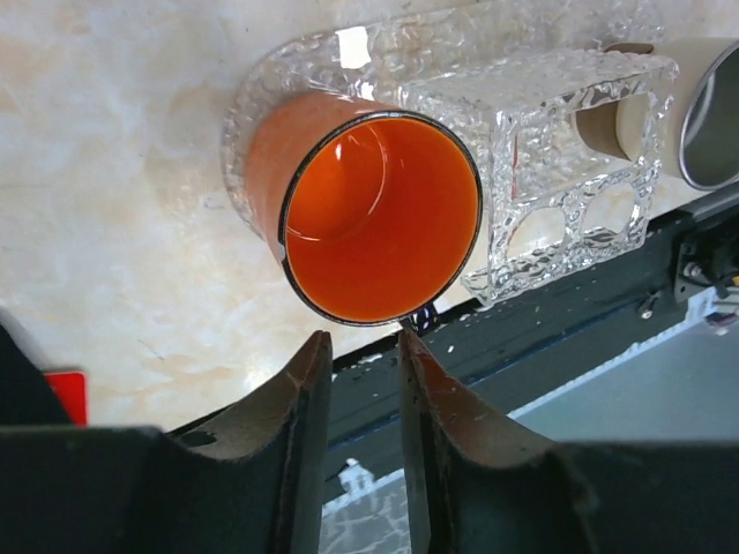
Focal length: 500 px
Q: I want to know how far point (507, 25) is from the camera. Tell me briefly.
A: From where the picture was taken, point (507, 25) is about 27.6 centimeters away.
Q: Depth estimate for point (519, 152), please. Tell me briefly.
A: The distance between the lens and point (519, 152) is 21.9 centimeters.
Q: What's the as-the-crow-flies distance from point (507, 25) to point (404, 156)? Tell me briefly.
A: The estimated distance from point (404, 156) to point (507, 25) is 10.4 centimeters.
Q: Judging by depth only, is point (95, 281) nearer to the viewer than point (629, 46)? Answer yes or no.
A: yes
